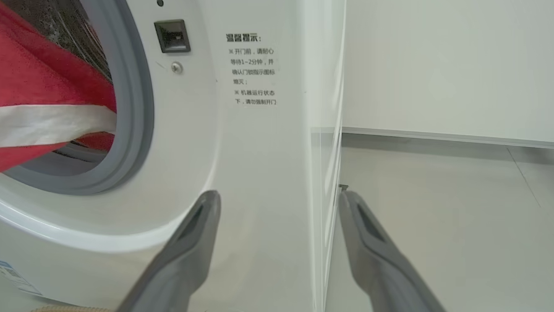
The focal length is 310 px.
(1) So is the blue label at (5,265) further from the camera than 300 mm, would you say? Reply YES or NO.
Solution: YES
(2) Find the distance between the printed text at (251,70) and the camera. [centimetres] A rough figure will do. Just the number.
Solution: 19
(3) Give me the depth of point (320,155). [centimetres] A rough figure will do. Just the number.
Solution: 25
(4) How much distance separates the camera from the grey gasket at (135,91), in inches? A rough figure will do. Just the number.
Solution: 9
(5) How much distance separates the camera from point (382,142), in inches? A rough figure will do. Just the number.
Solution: 35
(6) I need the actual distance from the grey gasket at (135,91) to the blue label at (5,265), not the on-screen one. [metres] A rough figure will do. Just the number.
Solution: 0.47
